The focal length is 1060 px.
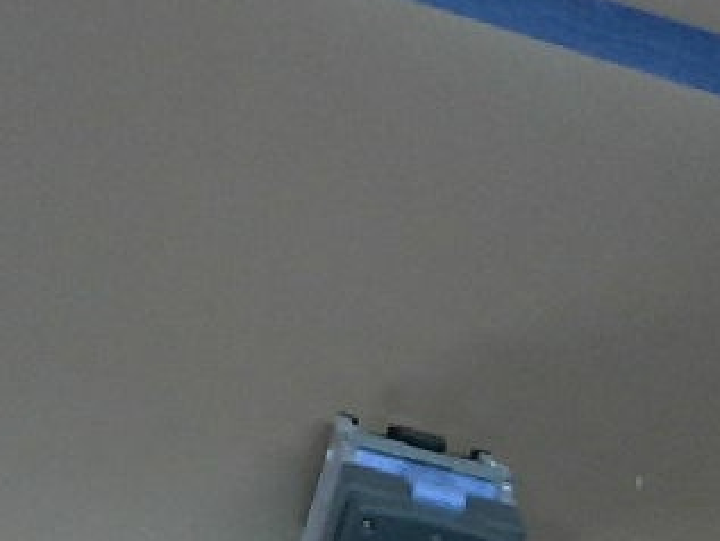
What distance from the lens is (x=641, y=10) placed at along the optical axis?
0.182 metres

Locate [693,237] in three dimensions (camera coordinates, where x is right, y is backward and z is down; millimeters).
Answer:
(59, -190, -6)

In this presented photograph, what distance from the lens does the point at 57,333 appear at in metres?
0.195

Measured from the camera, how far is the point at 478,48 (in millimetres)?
184

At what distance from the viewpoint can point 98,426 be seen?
19.8 cm

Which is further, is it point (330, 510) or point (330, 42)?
point (330, 42)

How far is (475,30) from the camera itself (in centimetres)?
18.3

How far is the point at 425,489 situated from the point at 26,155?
92mm

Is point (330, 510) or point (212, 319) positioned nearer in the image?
point (330, 510)

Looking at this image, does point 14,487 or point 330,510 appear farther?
point 14,487

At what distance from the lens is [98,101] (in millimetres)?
186

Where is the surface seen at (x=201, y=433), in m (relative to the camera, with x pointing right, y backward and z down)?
(-0.030, -0.198, 0.030)

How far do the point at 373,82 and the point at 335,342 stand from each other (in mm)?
48

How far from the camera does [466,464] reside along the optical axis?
0.601 feet

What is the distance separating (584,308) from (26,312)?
102 millimetres

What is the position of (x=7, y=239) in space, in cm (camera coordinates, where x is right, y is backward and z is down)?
(-6.4, -19.1, -0.6)

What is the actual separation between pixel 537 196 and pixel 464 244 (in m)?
0.015

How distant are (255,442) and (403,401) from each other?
0.029 metres

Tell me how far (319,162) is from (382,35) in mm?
25

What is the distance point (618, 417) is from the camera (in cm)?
19.6

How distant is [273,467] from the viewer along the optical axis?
0.654 feet
